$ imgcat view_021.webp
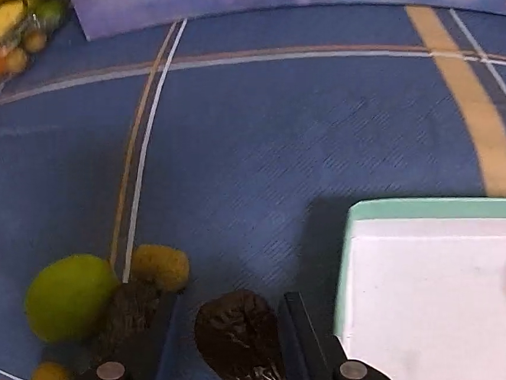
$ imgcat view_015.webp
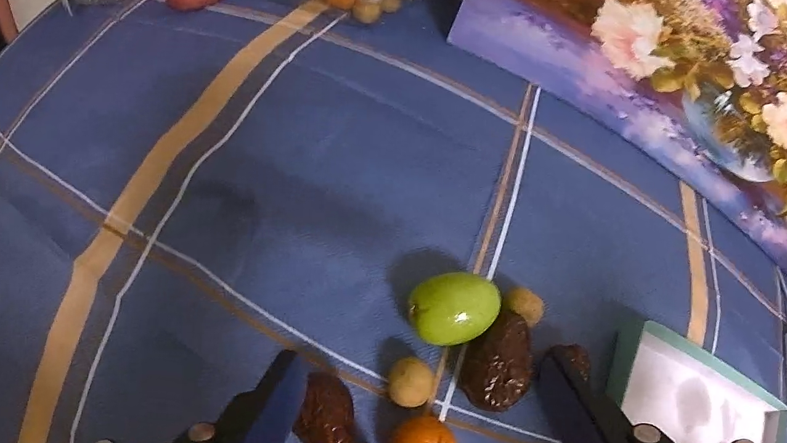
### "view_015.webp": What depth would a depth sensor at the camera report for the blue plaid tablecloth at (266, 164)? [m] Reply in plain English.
The scene depth at the blue plaid tablecloth at (266, 164) is 0.228 m.

